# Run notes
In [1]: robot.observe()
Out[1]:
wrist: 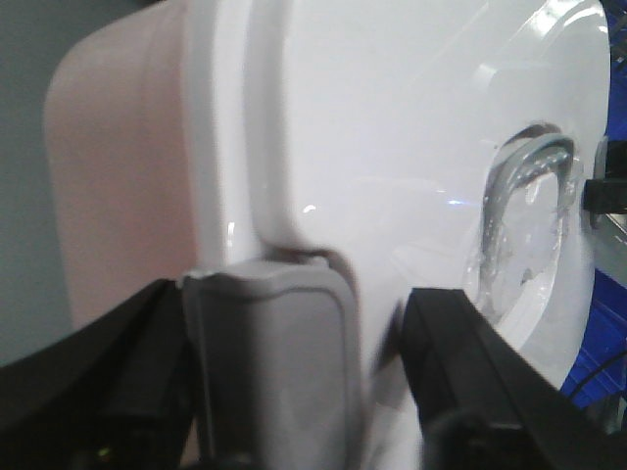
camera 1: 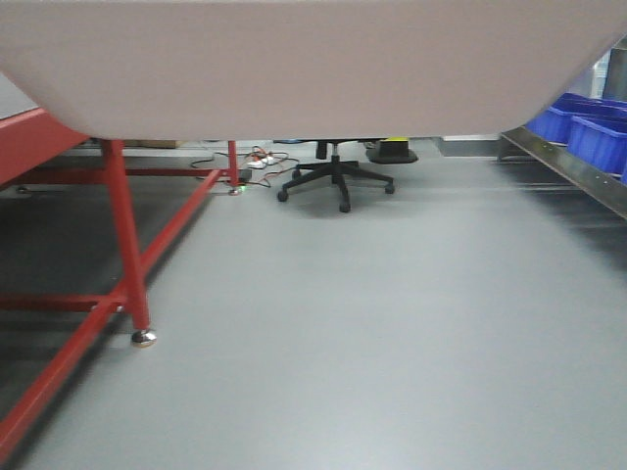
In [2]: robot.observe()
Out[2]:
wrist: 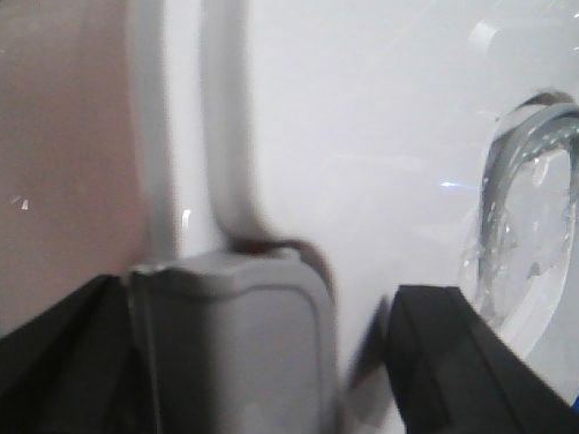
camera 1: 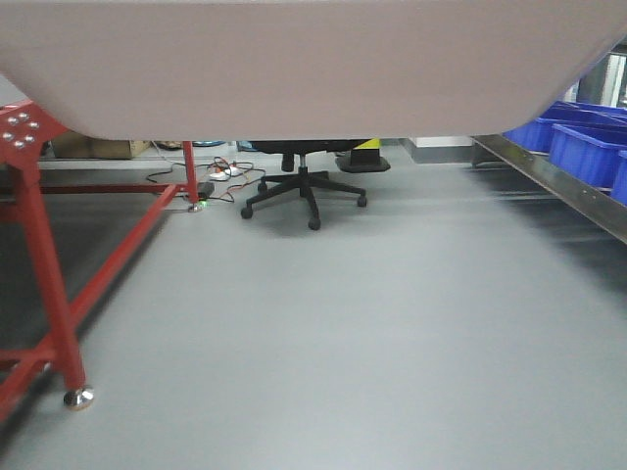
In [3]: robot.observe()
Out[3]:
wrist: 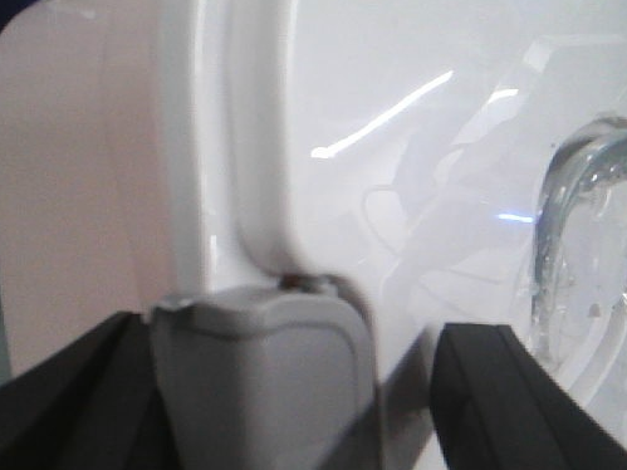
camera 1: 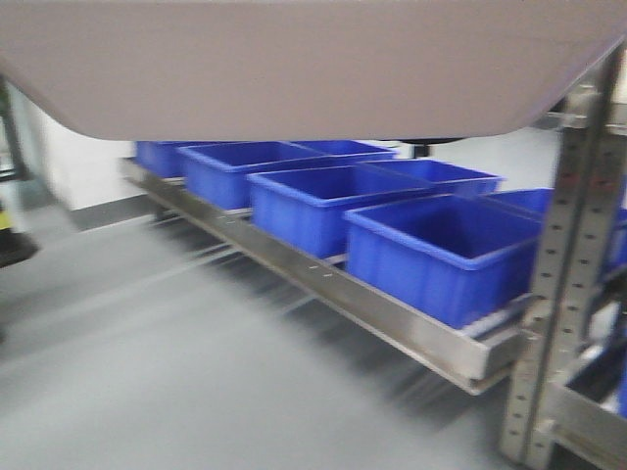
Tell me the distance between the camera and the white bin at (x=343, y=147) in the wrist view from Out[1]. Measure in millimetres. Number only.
105
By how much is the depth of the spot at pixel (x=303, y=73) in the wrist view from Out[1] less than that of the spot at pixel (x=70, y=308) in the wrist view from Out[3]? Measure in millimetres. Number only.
51
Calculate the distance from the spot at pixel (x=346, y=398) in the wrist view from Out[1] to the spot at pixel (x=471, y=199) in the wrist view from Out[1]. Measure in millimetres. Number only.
87
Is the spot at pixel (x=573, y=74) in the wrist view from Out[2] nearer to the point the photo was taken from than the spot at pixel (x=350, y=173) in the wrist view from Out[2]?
nope
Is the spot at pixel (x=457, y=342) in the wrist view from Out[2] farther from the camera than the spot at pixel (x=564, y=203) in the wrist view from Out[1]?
nope
